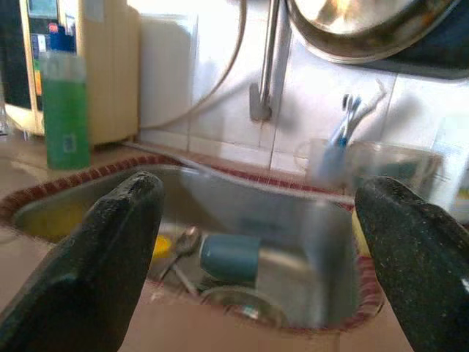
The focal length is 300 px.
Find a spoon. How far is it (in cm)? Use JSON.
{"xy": [179, 245], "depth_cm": 54.9}
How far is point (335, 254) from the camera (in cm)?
44.5
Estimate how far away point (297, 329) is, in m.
0.204
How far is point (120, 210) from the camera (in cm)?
7.1
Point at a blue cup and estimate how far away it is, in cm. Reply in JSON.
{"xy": [228, 256], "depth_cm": 45.9}
